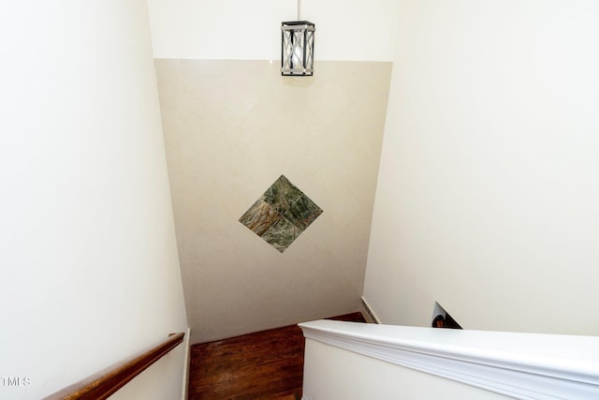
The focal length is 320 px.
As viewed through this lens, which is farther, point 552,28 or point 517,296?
point 517,296

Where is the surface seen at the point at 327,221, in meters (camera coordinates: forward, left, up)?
(2.81, -0.24, -0.19)

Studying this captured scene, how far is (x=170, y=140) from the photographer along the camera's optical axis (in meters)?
2.23

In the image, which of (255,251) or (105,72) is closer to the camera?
(105,72)

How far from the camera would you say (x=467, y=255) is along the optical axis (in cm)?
181

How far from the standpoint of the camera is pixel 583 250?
1.20 metres

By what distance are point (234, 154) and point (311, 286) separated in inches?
57.6

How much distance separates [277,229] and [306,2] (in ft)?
5.46

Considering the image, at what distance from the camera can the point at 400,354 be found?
0.92 metres

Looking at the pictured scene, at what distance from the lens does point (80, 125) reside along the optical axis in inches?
35.8

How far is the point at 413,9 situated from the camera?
212 cm

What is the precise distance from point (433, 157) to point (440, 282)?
31.4 inches

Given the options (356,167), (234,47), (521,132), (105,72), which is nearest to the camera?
(105,72)

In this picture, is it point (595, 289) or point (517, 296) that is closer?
point (595, 289)

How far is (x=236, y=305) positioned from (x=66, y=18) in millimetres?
2516

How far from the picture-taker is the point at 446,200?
6.35 feet

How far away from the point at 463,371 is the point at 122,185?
49.4 inches

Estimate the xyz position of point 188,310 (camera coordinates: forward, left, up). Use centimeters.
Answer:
(281, 96, -96)

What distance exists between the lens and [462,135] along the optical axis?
1765mm

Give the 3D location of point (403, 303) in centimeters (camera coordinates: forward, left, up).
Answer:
(255, -82, -82)

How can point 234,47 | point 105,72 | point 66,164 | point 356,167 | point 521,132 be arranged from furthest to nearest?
point 356,167 → point 234,47 → point 521,132 → point 105,72 → point 66,164

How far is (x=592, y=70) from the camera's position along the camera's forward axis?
44.9 inches

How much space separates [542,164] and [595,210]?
269mm
